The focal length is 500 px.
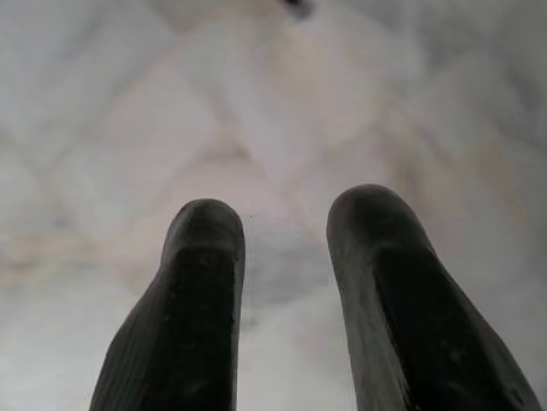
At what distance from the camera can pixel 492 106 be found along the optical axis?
0.76 metres

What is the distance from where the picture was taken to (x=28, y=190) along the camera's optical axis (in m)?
0.74

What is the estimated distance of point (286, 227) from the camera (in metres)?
0.68

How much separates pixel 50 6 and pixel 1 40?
9.4 cm

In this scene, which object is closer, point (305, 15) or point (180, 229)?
point (180, 229)

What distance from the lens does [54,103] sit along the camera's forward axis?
2.465ft

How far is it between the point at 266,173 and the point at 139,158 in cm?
19.5

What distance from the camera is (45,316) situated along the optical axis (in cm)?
71.7

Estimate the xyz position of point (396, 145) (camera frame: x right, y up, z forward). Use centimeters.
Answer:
(17.3, 8.5, 70.7)

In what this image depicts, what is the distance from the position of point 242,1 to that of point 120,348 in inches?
30.43

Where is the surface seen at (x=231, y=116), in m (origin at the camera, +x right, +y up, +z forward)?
(-0.062, 0.131, 0.721)

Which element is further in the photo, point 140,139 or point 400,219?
point 140,139

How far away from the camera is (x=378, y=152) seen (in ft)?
2.29

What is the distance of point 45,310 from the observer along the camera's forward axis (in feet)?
2.35

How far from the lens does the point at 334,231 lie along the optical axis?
0.10m

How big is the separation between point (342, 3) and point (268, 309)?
47.5 cm

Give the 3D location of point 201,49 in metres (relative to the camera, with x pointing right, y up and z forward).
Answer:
(-0.112, 0.239, 0.749)

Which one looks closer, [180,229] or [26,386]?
[180,229]

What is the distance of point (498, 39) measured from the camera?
78.4cm

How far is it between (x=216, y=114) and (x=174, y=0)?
0.674 ft

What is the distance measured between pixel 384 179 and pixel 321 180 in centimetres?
8.7
